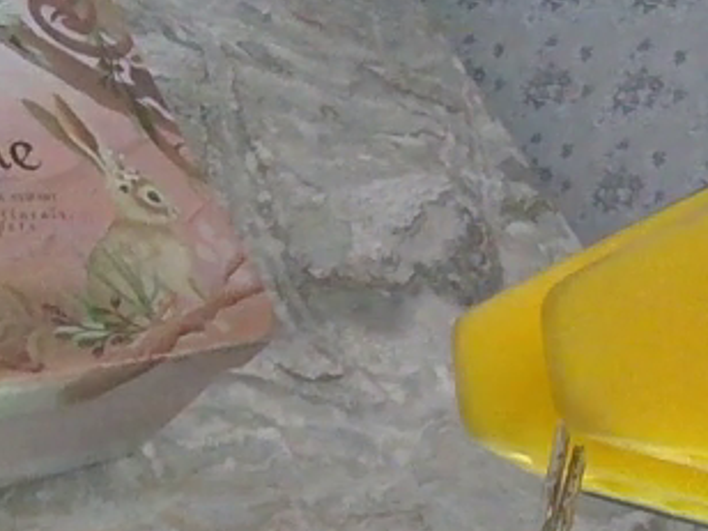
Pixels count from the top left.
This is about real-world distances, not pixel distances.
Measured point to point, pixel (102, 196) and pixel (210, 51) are 10.6 inches apart.
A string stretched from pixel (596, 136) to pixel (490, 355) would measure 28.8 inches.
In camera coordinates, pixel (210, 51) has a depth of 21.5 inches.
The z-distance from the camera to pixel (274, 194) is 19.9 inches.
